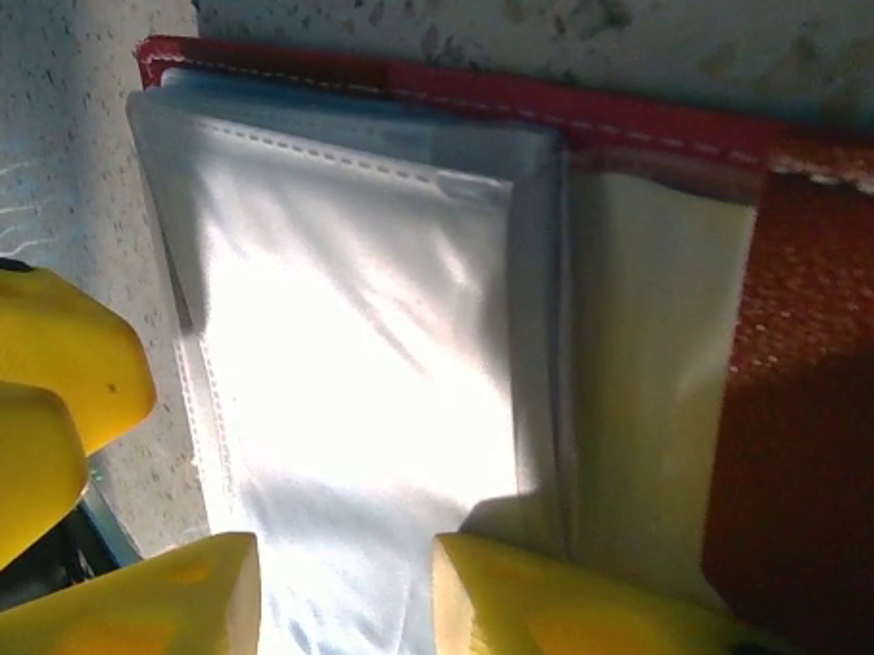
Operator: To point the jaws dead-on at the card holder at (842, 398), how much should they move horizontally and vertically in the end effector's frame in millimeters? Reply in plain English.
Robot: 35 millimeters to the right and 41 millimeters up, then it's aligned.
